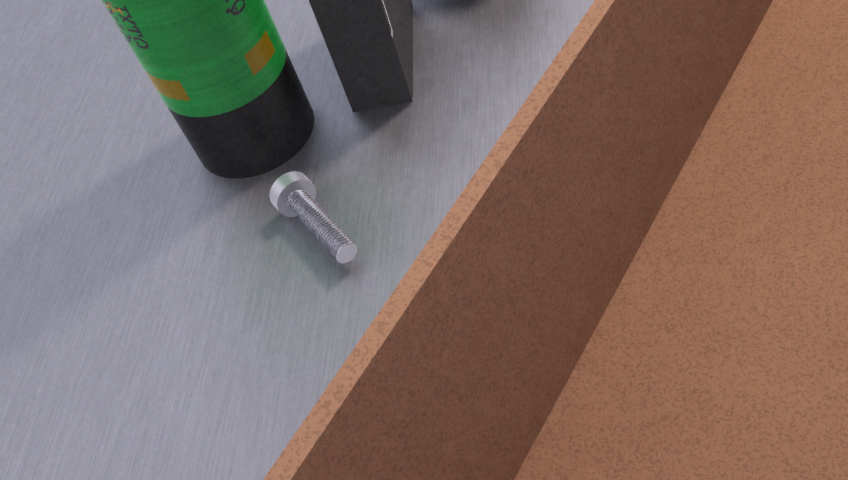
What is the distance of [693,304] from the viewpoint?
30.3 centimetres

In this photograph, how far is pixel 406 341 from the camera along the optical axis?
0.619 ft

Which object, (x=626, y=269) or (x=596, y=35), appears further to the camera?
(x=626, y=269)

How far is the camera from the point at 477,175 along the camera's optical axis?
0.669 feet

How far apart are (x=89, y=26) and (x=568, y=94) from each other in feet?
1.284

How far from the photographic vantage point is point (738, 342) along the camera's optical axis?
0.952 ft

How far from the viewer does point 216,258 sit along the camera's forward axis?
37.5cm

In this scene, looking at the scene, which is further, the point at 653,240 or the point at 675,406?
the point at 653,240

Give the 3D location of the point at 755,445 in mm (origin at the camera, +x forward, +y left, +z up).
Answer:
(267, -103, -64)

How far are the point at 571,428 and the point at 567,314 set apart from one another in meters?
0.040

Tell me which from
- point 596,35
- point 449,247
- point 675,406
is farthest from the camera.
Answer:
point 675,406

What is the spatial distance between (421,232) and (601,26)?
0.146m

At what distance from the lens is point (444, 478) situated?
0.229 m

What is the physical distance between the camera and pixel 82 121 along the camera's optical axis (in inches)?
18.15

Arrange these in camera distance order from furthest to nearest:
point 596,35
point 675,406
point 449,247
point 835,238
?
point 835,238, point 675,406, point 596,35, point 449,247

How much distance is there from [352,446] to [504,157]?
0.076m

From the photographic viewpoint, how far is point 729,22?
1.114ft

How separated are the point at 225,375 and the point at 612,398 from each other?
0.148 metres

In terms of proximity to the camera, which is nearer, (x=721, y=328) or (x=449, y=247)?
(x=449, y=247)

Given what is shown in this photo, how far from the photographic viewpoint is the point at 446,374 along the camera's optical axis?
21.1 cm

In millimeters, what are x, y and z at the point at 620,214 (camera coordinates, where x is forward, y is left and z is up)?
(292, -67, 9)

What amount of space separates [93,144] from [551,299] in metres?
0.289

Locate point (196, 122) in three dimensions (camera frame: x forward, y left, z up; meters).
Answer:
(0.378, 0.100, 0.052)
